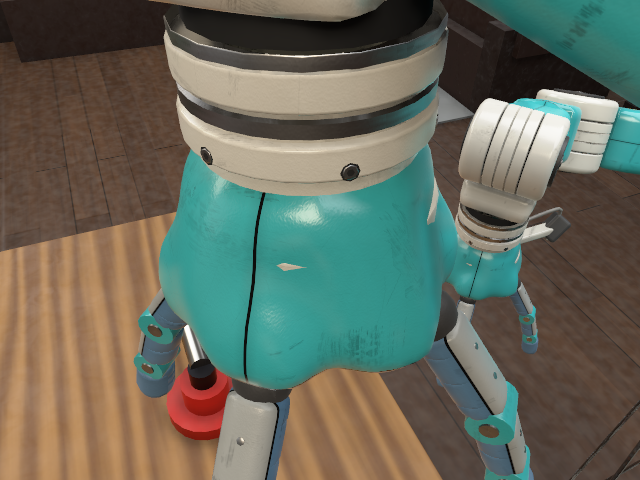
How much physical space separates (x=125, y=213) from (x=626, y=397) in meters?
2.040

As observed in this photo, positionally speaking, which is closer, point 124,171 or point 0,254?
point 0,254

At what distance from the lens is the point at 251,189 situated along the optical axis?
11.4 cm

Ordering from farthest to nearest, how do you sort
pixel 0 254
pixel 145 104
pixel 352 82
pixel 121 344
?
pixel 145 104 > pixel 0 254 > pixel 121 344 > pixel 352 82

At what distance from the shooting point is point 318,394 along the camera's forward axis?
0.785 m

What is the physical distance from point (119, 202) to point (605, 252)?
83.22 inches

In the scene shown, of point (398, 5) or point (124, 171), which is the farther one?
point (124, 171)

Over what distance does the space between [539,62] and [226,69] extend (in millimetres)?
3236

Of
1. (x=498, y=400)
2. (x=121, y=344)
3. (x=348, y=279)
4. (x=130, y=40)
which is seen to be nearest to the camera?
(x=348, y=279)

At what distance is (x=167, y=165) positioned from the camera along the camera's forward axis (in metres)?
2.652

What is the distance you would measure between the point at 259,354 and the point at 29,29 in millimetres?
3944

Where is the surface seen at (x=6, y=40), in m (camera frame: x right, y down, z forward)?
(-2.142, -1.363, 3.694)

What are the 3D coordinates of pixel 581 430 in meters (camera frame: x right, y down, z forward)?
(0.800, 0.583, 1.654)

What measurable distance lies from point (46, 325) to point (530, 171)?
776mm

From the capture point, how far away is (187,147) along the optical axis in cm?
277.9

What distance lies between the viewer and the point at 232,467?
133 mm

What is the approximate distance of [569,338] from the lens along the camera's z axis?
1.920 metres

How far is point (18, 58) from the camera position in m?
3.515

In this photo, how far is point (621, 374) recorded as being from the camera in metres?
1.812

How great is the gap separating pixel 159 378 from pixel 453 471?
1526mm

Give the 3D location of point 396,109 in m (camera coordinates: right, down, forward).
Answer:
(0.015, -0.025, 0.103)

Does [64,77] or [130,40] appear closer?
[64,77]

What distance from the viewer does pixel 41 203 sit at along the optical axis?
240.1 cm
